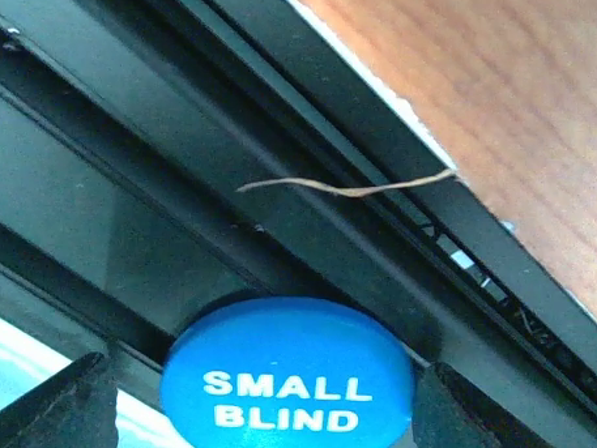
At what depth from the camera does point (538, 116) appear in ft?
0.242

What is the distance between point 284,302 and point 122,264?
1.12 inches

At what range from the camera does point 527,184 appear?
8.0 cm

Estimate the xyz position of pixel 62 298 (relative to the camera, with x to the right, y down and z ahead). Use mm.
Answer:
(-43, 14, 91)

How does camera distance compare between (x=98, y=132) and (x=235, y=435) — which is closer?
(x=98, y=132)

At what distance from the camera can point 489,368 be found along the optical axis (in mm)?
99

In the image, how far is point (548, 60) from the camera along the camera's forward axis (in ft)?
0.227

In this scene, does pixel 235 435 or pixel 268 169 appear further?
pixel 235 435

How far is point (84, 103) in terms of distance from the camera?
7.3 centimetres

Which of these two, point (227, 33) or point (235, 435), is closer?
point (227, 33)

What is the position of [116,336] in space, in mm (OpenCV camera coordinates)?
(-35, 21, 96)

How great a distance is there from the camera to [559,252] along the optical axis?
87 millimetres

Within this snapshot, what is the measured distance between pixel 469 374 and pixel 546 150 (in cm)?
4.6

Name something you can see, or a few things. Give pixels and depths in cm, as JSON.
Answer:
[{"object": "blue disc marked SMALL BLIND", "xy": [289, 388], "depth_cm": 9.5}]

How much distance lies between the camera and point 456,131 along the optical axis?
0.245 ft

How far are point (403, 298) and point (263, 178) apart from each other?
0.033 metres

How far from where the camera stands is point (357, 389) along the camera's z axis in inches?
3.76
